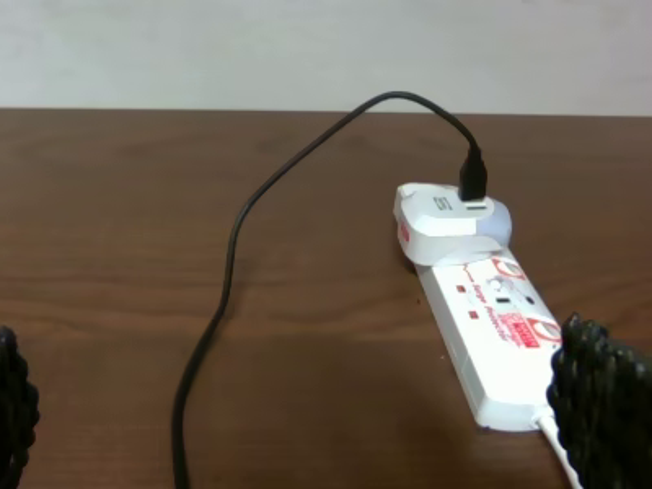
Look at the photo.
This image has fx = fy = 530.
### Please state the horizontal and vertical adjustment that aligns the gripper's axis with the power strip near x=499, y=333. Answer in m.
The gripper should go 0.122 meters right and 0.124 meters down.

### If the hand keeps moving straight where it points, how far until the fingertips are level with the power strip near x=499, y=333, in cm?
It's 16.7 centimeters.

